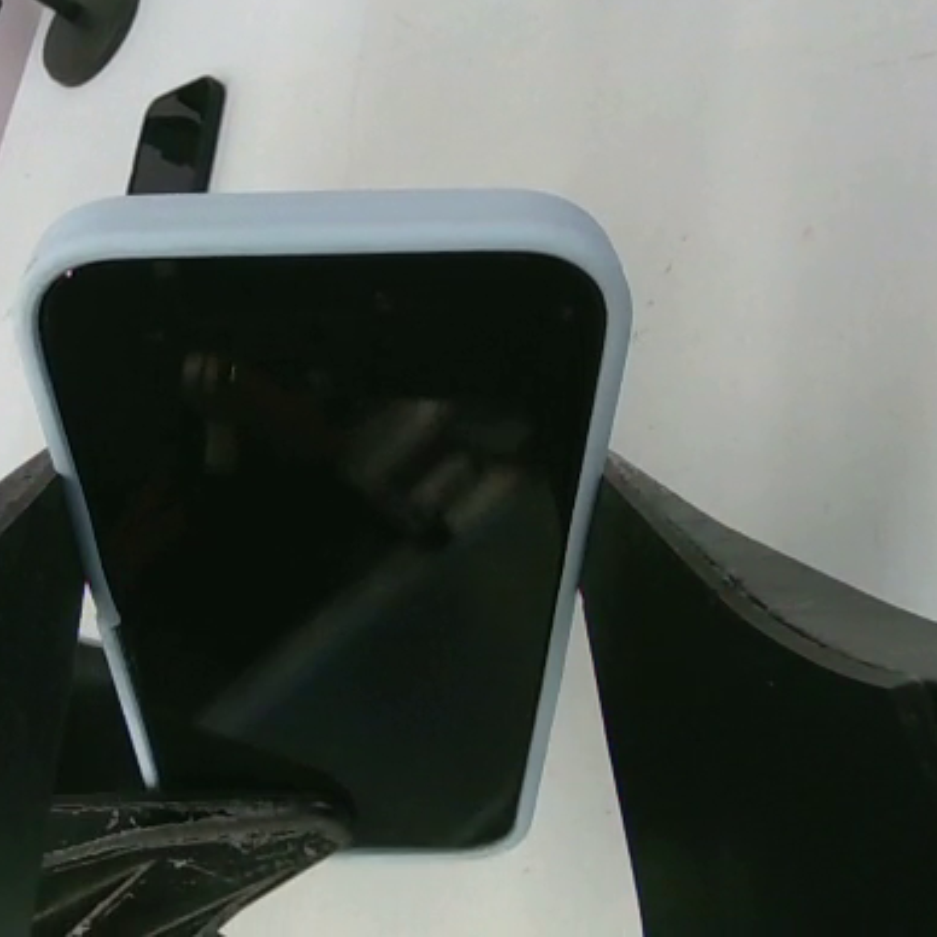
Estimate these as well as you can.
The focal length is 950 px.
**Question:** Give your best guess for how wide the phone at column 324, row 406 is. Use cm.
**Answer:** Approx. 7.2 centimetres

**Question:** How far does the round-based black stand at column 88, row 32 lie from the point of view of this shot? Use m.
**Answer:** Approx. 0.775 metres

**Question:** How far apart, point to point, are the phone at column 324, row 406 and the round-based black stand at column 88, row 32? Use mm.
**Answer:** Approx. 741 millimetres

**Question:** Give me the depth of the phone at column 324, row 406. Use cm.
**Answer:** Approx. 12.1 centimetres

